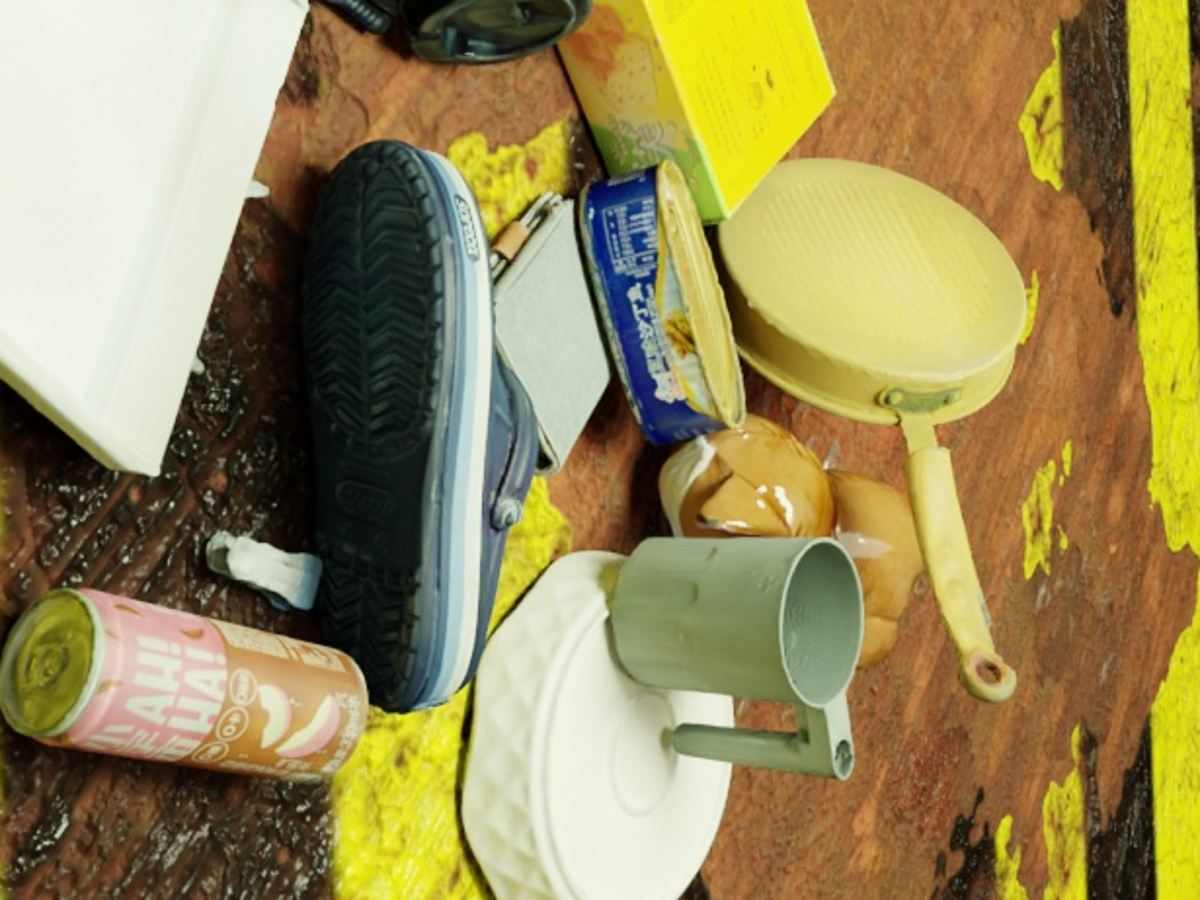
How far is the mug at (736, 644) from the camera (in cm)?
91.3
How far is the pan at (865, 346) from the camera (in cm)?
101.2
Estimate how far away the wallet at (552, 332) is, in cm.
91.0
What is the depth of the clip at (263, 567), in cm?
76.6
